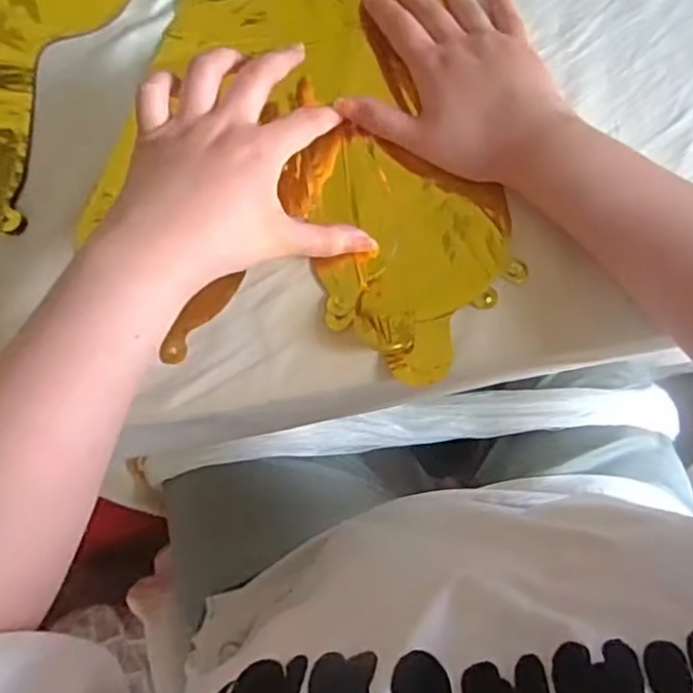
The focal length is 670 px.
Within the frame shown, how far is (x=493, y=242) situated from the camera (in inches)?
16.00

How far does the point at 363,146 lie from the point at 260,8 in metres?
0.12

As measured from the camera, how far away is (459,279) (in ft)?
1.34

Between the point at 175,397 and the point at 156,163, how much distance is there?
13.9 cm

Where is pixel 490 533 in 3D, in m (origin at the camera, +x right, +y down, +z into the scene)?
(0.089, 0.110, 0.388)

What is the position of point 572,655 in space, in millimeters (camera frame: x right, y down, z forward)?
(90, 119, 251)

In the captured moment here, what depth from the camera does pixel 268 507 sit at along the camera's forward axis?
0.65 metres

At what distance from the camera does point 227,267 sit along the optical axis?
37.4 cm

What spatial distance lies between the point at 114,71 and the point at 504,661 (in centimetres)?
42.2

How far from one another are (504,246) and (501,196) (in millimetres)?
33

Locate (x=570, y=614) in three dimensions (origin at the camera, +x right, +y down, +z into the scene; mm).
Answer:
(97, 113, 274)

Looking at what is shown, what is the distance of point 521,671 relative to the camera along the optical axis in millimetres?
260

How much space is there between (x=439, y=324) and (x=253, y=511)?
33.2cm

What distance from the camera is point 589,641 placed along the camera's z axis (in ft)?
0.83

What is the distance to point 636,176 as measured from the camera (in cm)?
34.8

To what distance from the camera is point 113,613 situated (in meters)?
0.75

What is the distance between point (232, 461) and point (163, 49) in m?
0.37

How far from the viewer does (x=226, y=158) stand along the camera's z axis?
371 mm
